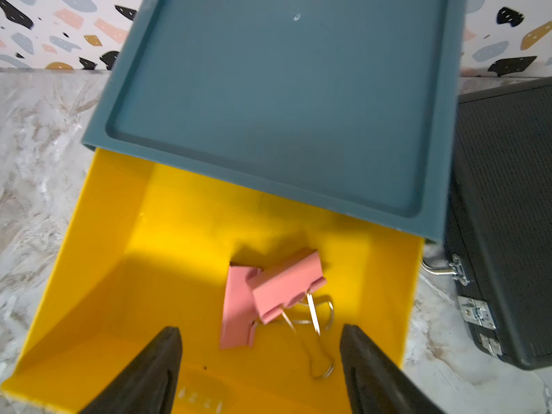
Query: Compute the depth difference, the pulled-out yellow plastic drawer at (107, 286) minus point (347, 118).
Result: about 3.8 centimeters
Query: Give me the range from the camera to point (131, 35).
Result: about 12.8 centimeters
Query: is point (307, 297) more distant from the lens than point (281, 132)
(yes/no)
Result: yes
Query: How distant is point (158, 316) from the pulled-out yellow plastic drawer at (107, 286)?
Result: about 4.2 centimeters
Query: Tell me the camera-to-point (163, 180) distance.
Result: about 18.1 centimeters
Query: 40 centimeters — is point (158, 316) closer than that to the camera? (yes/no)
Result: yes
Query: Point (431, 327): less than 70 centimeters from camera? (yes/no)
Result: yes
